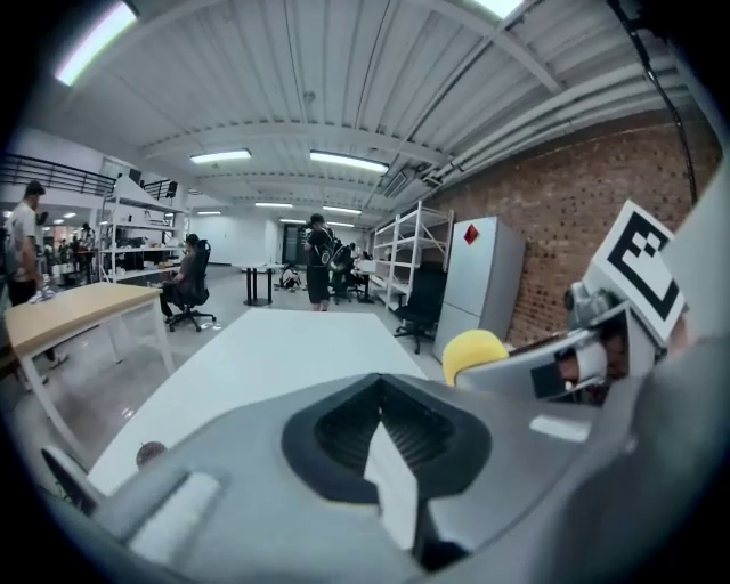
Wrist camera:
Operator: What's the distance to the soap at (473, 350) from the camera position? Use a full sentence.
Robot: By my estimate, the soap at (473, 350) is 0.4 feet from the camera.
Operator: What's the distance to pixel (289, 211) from the camera position? Tell me briefly.
Robot: By my estimate, pixel (289, 211) is 13.2 feet from the camera.
Operator: What's the distance to pixel (439, 355) from the camera position? Tell me briefly.
Robot: By my estimate, pixel (439, 355) is 5.1 feet from the camera.
Operator: What's the distance to pixel (315, 295) from the camera position? Tell me briefly.
Robot: By my estimate, pixel (315, 295) is 6.8 feet from the camera.
Operator: What's the distance to pixel (514, 338) from the camera position? Tell me briefly.
Robot: By my estimate, pixel (514, 338) is 4.2 feet from the camera.
Operator: What's the distance to pixel (394, 368) from the camera position? Tell me briefly.
Robot: By my estimate, pixel (394, 368) is 1.3 feet from the camera.
Operator: Which one is more in the foreground, pixel (424, 339) or pixel (236, 235)? Use a full sentence.
Robot: Of the two, pixel (424, 339) and pixel (236, 235), the one nearest the camera is pixel (424, 339).
Operator: Length of the straight line joining the soap at (473, 350) and pixel (439, 355)? Use a full sentence.
Robot: The vector from the soap at (473, 350) to pixel (439, 355) has a length of 5.4 feet.
